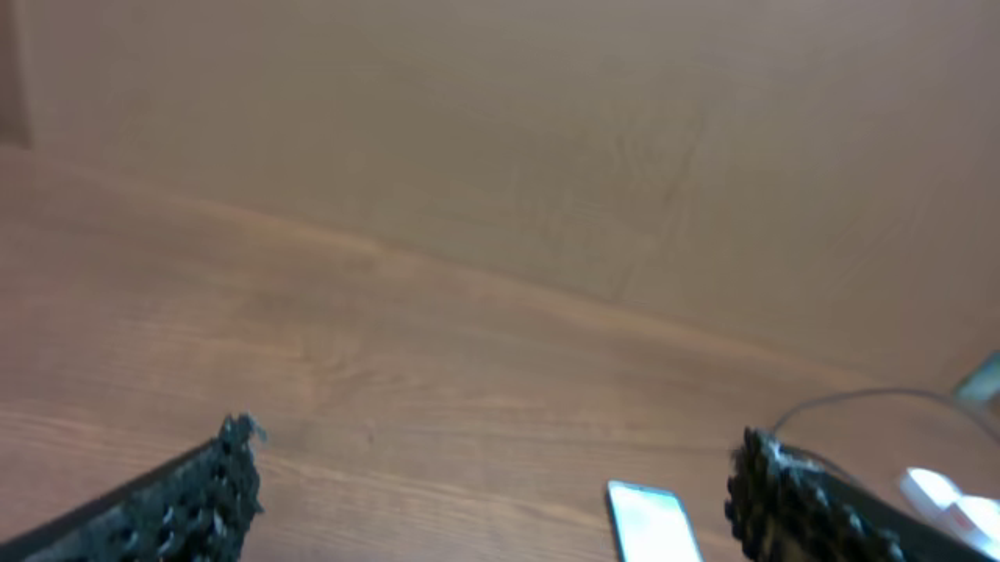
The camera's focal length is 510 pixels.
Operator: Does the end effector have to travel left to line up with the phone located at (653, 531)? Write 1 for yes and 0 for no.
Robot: 0
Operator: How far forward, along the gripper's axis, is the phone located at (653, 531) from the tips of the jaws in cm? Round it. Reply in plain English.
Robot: The phone located at (653, 531): 23 cm.
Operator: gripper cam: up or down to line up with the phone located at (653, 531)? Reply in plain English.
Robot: That's a move down.
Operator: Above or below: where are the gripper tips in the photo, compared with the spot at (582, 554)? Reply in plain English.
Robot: In the photo, the gripper tips are above the spot at (582, 554).
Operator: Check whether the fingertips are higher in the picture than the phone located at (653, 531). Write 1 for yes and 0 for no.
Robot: 1.
